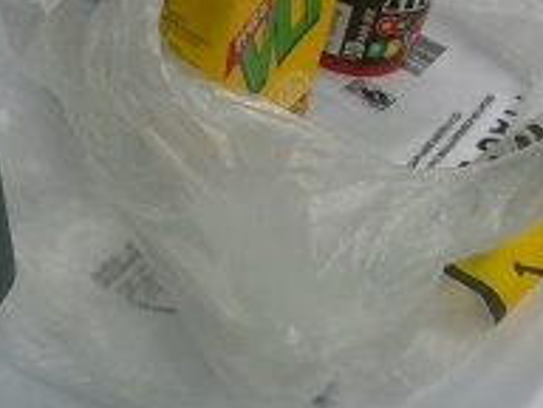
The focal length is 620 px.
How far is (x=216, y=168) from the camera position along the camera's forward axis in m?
0.115

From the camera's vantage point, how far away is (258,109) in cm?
13.4

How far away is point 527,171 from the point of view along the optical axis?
0.167 m

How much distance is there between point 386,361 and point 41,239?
0.393 feet

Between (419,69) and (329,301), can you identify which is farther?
(419,69)

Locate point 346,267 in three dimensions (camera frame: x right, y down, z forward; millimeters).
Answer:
(16, 13, 129)

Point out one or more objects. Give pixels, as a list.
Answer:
- crumpled clear plastic bag (295, 211)

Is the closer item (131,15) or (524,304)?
(131,15)

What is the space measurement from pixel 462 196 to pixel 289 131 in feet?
0.162

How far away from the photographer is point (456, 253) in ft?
0.477

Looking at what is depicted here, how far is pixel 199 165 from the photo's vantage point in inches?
4.55

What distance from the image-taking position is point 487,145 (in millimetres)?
278

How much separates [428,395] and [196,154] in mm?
119

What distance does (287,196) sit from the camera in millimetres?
125

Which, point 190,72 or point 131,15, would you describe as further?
point 190,72

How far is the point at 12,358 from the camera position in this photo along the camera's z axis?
17.8 centimetres

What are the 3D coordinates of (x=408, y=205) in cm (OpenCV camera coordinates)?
(3.2, 0.0, 14.4)

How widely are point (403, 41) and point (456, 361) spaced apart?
15.2cm
